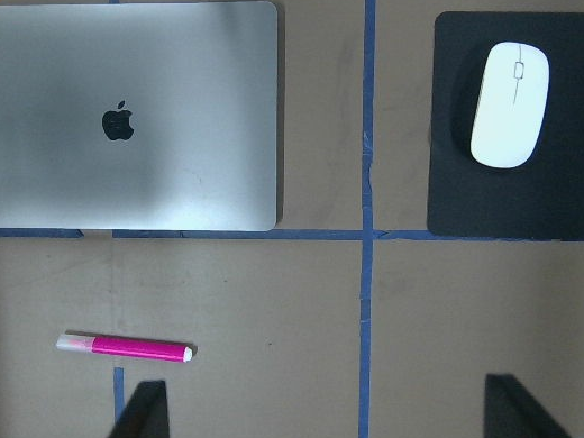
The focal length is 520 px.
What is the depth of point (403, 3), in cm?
48.0
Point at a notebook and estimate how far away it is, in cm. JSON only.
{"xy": [36, 155], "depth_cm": 50.2}
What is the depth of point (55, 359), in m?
0.52
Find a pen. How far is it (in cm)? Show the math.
Location: (124, 347)
Edge pixels: (58, 340), (193, 353)
Span in pixels = √((193 − 58)² + (353 − 340)²) = 136 px
Real span ≈ 13.8 cm
Distance = focal length × real span ÷ span in pixels = 520 × 13.8 ÷ 136 = 52.8 cm
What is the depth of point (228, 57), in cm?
48.7
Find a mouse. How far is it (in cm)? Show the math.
Location: (509, 103)
Edge pixels: (499, 167), (523, 44)
Span in pixels = √((523 − 499)² + (167 − 44)²) = 125 px
Real span ≈ 11.1 cm
Distance = focal length × real span ÷ span in pixels = 520 × 11.1 ÷ 125 = 46.2 cm
